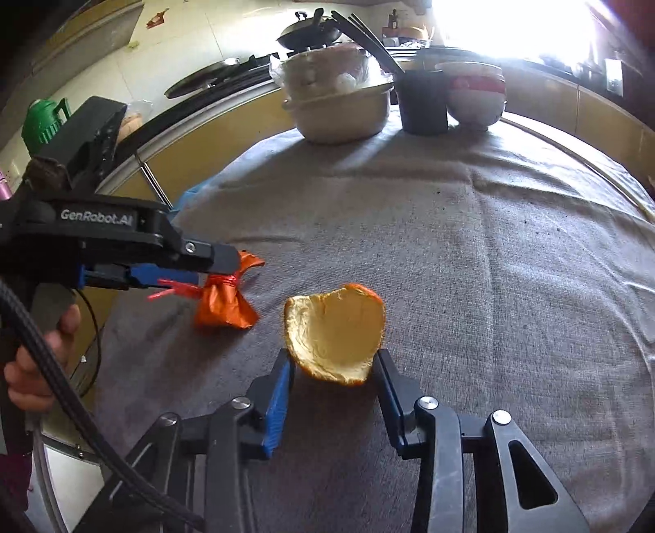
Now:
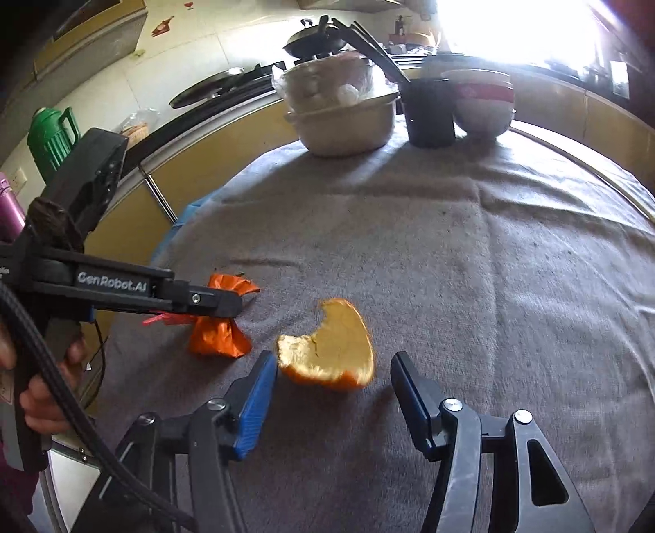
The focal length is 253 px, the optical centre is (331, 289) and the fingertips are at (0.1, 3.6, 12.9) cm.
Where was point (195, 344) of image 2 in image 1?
[201, 318]
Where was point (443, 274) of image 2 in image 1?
[439, 246]
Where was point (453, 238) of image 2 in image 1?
[448, 215]
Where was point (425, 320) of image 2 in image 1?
[425, 286]
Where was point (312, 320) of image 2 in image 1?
[316, 288]
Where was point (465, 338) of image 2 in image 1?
[463, 301]
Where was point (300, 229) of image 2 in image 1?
[299, 209]
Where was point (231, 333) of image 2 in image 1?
[238, 304]
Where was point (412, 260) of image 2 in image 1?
[410, 234]
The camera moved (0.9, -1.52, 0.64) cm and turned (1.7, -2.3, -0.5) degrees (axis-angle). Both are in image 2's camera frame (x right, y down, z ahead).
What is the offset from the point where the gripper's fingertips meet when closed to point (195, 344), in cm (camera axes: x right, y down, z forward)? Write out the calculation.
In image 1: (201, 318)
Lens distortion: too large to triangulate
Depth by eye ≈ 15.4 cm
Right of the camera ≈ -9.5 cm
Down from the camera ≈ 3.8 cm
Offset = (right, down, depth) − fingertips = (-9.5, 3.8, 15.4) − (0.1, 3.6, 12.9) = (-9.6, 0.2, 2.5) cm
Between the fingers? no
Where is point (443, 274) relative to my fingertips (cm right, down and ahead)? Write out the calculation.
In image 1: (439, 246)
Lens distortion: too large to triangulate
Depth by eye ≈ 15.8 cm
Right of the camera ≈ 7.5 cm
Down from the camera ≈ -1.0 cm
Offset = (right, down, depth) − fingertips = (7.5, -1.0, 15.8) − (0.1, 3.6, 12.9) = (7.4, -4.6, 2.9) cm
Between the fingers? no
